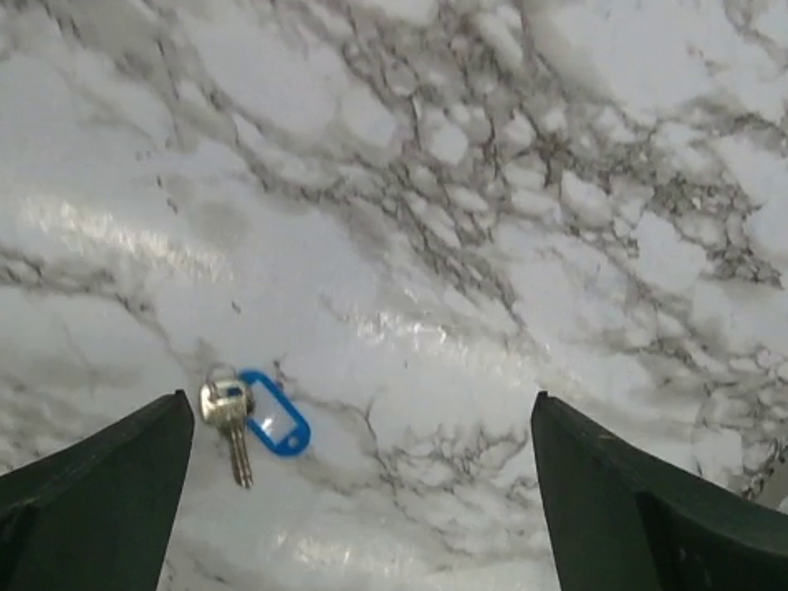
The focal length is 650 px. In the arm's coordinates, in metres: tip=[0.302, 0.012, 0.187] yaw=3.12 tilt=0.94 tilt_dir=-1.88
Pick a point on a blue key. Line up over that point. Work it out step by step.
Blue key: pixel (260, 429)
Where the gripper would land: (245, 374)
Gap right in the picture ~ 0.008 m
Gap up in the picture ~ -0.027 m
Picture right, in the arm's axes = (cos(yaw), sin(yaw)) = (cos(3.12), sin(3.12)) = (-1.000, 0.022)
Picture up, in the arm's axes = (-sin(yaw), cos(yaw)) = (-0.022, -1.000)
Move = gap right * picture right + gap up * picture up = 0.008 * (-1.000, 0.022) + (-0.027) * (-0.022, -1.000) = (-0.007, 0.027) m
New position = tip + move = (0.302, 0.012) + (-0.007, 0.027) = (0.295, 0.039) m
Length of the move = sqrt((-0.007)**2 + 0.027**2) = 0.028 m
Lined up before the move (within 0.02 m)? 0.028 >= 0.02, so no
